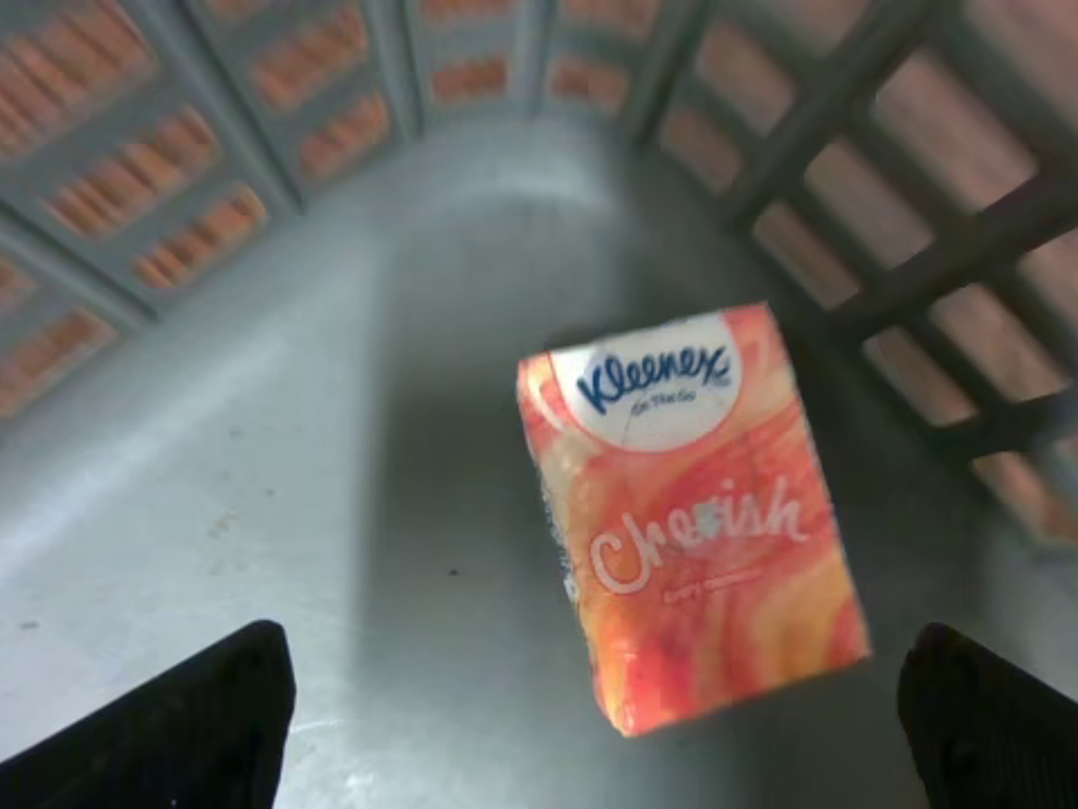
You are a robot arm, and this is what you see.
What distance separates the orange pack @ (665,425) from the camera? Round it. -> approx. 14 centimetres
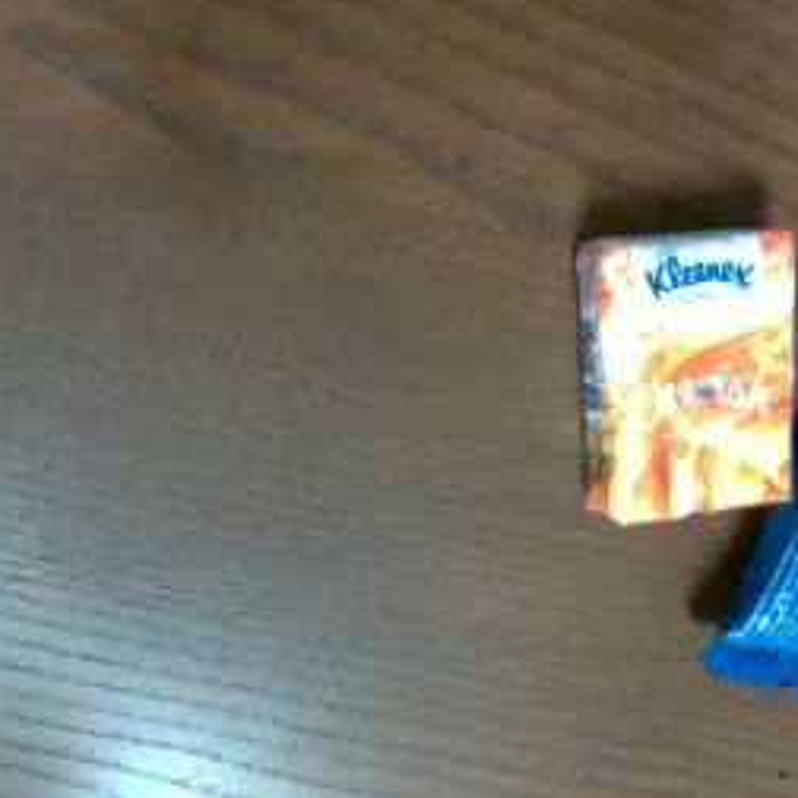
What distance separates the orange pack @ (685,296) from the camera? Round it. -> approx. 26 centimetres
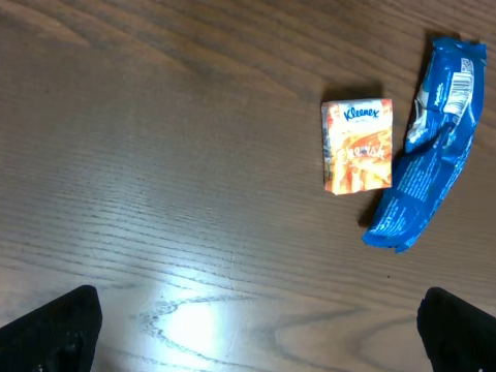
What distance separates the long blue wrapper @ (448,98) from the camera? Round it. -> approx. 27 centimetres
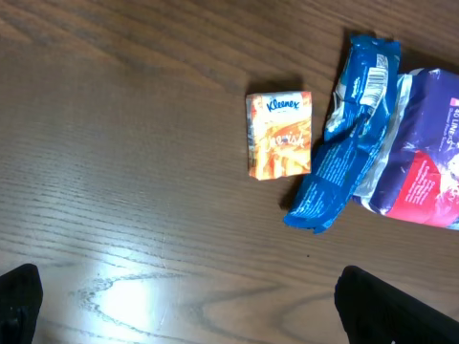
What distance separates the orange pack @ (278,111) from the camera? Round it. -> approx. 26 centimetres
